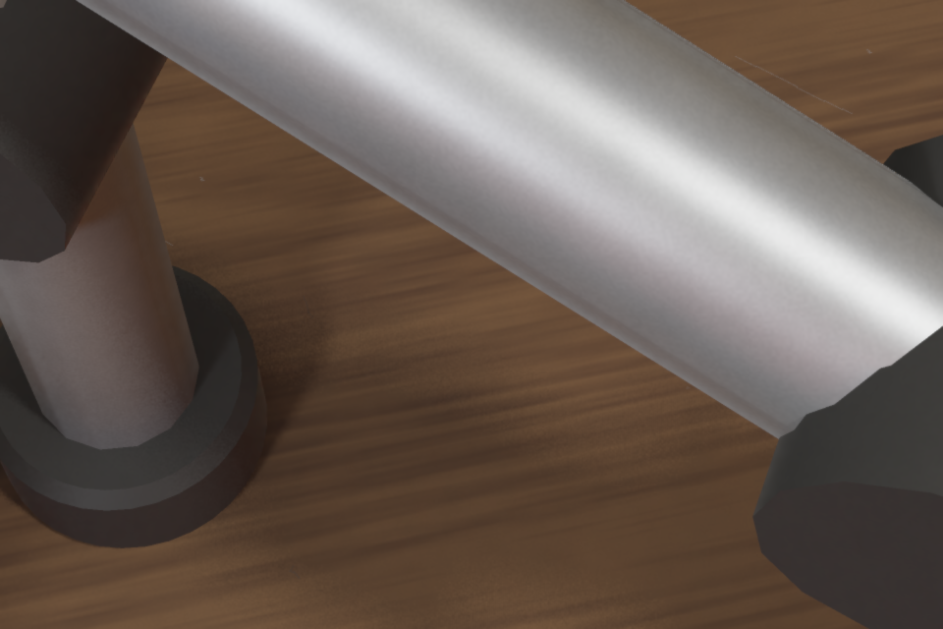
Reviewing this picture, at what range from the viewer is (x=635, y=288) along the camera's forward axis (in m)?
0.299

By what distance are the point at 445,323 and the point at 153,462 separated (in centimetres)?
10.1

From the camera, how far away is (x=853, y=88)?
63.5 cm

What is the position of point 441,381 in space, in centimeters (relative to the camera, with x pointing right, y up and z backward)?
(-0.8, -1.9, -59.0)

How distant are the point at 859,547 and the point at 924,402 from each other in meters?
0.028

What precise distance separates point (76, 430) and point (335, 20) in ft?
0.882

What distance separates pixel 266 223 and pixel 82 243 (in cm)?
16.5

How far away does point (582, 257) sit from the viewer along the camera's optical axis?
0.299 m

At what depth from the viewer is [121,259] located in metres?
0.467

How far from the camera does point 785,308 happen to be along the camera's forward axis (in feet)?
0.969

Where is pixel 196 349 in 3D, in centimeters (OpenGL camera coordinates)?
(-7.3, -0.9, -55.6)

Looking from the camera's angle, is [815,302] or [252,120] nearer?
[815,302]

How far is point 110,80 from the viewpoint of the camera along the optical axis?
1.342ft

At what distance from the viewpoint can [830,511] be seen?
11.74 inches

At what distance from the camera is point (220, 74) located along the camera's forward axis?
304 mm

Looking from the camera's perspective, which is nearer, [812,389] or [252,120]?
[812,389]

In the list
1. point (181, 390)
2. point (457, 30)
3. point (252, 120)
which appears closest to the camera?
point (457, 30)

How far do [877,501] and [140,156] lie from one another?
22.1cm

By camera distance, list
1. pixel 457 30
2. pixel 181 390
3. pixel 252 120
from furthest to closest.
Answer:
pixel 252 120
pixel 181 390
pixel 457 30

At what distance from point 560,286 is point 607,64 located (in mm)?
34

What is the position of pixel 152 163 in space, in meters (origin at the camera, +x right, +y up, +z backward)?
(-0.095, 0.045, -0.624)

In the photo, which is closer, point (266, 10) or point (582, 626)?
point (266, 10)

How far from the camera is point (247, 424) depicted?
0.551m
